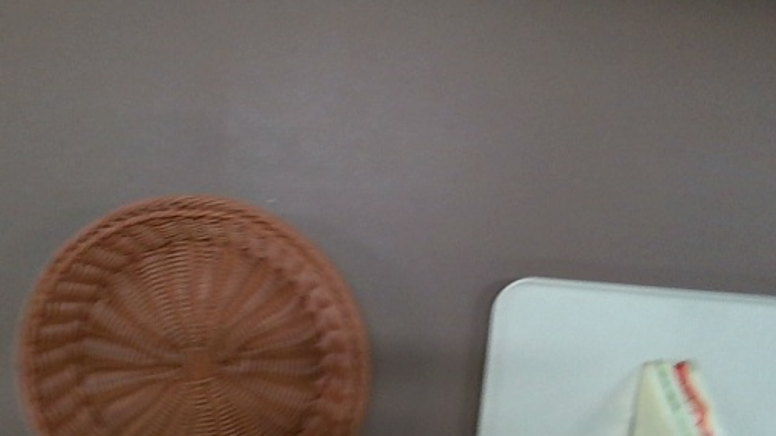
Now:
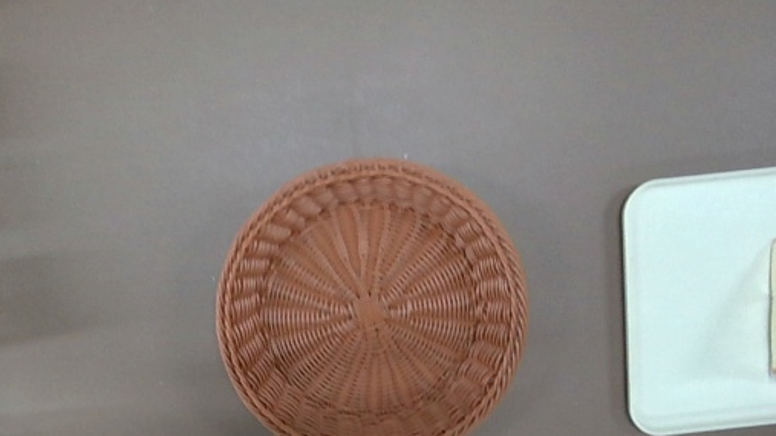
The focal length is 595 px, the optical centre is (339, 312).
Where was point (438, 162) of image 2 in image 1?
[306, 214]
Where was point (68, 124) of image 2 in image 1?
out of view
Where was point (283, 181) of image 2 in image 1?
[132, 202]
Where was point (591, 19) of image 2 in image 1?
[493, 95]
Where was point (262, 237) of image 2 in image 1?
[88, 261]
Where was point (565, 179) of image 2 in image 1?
[439, 258]
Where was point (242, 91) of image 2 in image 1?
[102, 94]
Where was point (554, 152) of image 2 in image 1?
[432, 227]
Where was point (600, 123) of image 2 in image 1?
[485, 206]
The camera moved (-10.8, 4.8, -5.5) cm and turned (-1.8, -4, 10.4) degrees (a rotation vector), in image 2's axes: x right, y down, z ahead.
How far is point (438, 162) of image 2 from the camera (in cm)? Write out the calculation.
Same point in image 1: (306, 214)
Lens distortion: small
With the camera's turn undone = (306, 214) rotated by (1.8, 4, -10.4) degrees = (328, 199)
Shift in x = 328 − 438 = -110 px
Pixels from centre = 328 − 339 = -11 px
Depth = (focal length × move right − pixels from centre × move ahead) / shift = (595 × (-10.8) − (-11) × (-5.5)) / (-110) = (-6426 − 60.5) / (-110) = -6486.5 / (-110) = 59.0 cm
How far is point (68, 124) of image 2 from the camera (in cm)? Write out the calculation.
Same point in image 1: out of view, so can't triangulate
Depth ≈ 58.6 cm
